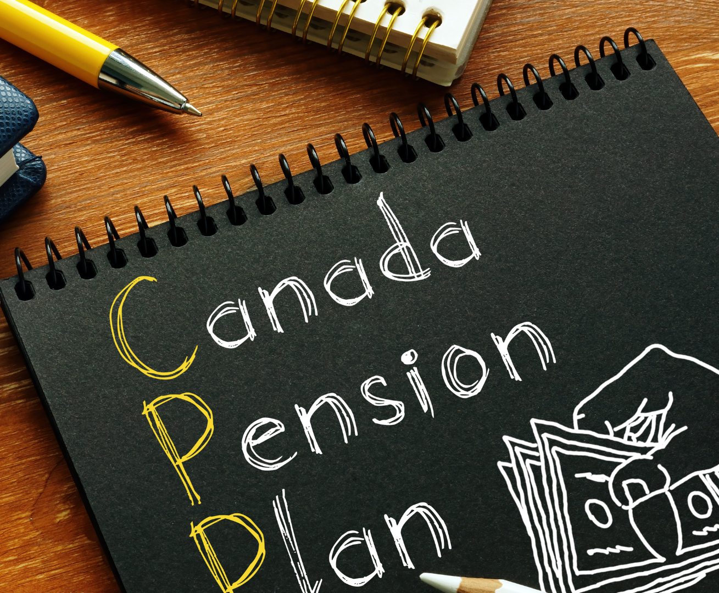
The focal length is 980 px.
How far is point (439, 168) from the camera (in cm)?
22.5
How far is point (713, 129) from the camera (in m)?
0.229
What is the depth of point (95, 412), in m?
0.208
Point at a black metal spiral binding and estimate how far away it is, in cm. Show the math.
Pixel: (346, 169)
Edge pixels: (14, 286), (644, 49)
Apparent size = sqrt((644 - 14)**2 + (286 - 49)**2) = 673 px
True size ~ 15.4 cm
Depth = focal length * true size / apparent size = 980 * 15.4 / 673 = 22.4 cm
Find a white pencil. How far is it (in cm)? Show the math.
Pixel: (474, 585)
Edge pixels: (419, 576), (540, 592)
Apparent size = sqrt((540 - 419)**2 + (592 - 576)**2) = 122 px
True size ~ 2.5 cm
Depth = focal length * true size / apparent size = 980 * 2.5 / 122 = 20.1 cm
